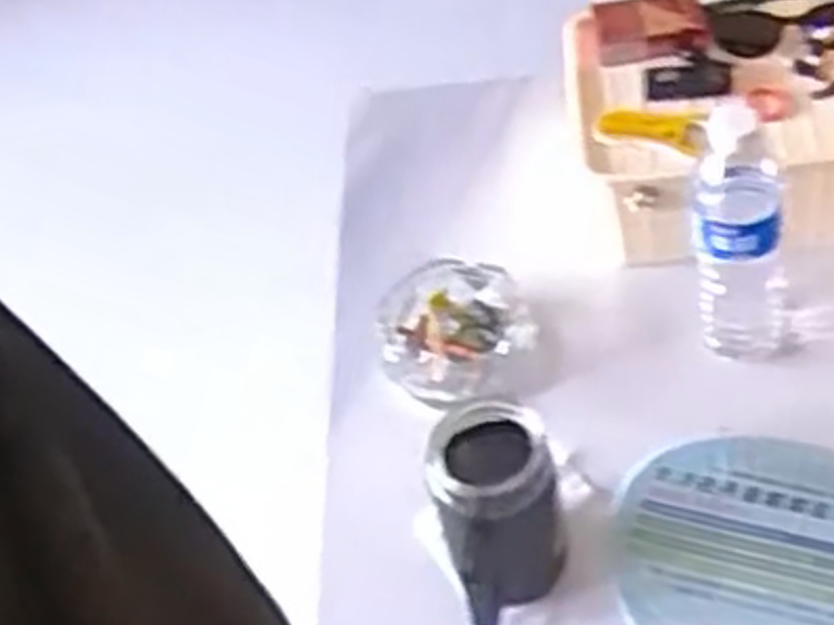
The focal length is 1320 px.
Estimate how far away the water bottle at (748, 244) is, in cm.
91.7
